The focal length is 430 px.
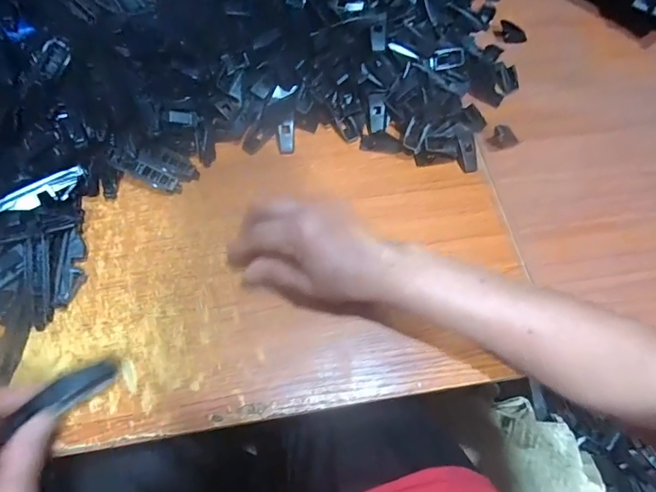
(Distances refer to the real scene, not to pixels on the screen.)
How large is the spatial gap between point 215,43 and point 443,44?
0.239 metres

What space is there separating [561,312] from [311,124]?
0.961 ft

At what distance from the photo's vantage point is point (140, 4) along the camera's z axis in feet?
1.433

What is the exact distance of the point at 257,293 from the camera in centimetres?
37.6

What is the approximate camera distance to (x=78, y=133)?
36.5 cm

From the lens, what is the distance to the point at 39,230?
1.160 ft

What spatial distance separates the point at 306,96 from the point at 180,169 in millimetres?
147

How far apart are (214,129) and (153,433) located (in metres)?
0.285

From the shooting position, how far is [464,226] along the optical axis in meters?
0.419

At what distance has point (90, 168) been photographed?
1.271 feet

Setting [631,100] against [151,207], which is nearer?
[151,207]

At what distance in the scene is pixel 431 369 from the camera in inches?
14.30

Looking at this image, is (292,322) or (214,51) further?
(214,51)

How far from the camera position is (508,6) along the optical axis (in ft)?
1.784

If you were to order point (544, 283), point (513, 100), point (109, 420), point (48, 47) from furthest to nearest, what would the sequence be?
1. point (513, 100)
2. point (544, 283)
3. point (48, 47)
4. point (109, 420)

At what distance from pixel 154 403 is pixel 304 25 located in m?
0.380

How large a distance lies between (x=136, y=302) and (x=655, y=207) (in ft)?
1.725

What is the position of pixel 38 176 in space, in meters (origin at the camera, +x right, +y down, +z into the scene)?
(-0.250, -0.060, 0.360)

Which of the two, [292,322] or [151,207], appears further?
[151,207]

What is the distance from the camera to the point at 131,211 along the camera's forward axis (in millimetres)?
403

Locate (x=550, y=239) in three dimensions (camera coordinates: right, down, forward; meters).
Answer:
(0.227, -0.007, 0.449)

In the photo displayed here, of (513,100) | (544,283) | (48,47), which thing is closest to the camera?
(48,47)

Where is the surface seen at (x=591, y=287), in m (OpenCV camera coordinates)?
(0.258, 0.040, 0.434)
